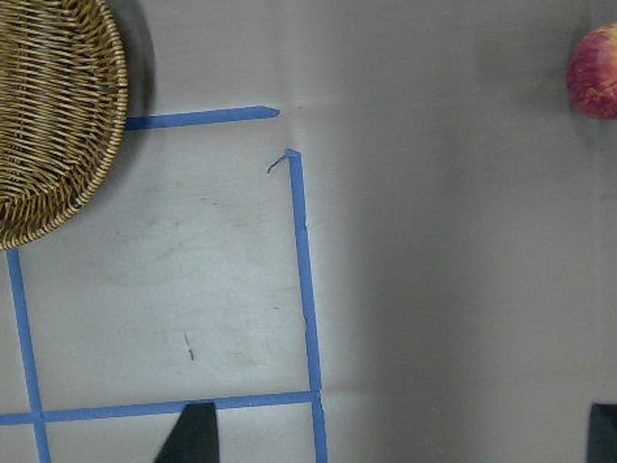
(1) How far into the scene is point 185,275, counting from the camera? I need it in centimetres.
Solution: 49.7 centimetres
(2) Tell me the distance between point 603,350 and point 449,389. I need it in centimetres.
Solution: 13.0 centimetres
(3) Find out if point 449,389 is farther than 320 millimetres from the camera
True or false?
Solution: true
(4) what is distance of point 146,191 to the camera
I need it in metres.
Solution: 0.489 metres
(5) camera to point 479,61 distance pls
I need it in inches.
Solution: 18.1 inches
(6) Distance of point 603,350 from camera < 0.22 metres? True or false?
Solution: false
